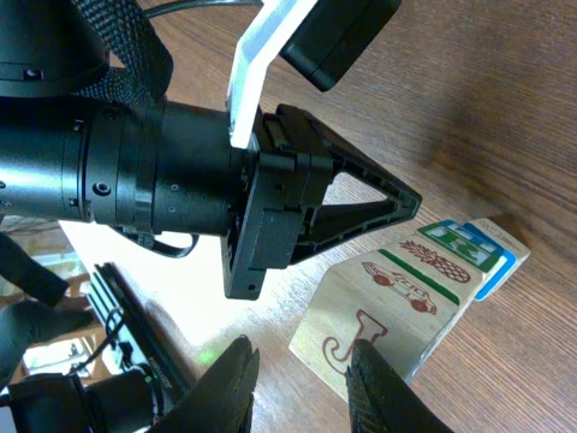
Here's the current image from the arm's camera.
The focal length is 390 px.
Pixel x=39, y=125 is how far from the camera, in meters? 0.140 meters or so.
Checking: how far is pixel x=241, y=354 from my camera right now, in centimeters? Roughly 8.3 centimeters from the viewpoint.
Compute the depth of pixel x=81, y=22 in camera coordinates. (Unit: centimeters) It's roughly 11.9 centimeters from the lens.
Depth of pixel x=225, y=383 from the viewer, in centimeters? Roughly 7.0 centimeters from the viewpoint.
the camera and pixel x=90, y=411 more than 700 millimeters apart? No
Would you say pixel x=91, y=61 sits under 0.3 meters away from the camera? Yes
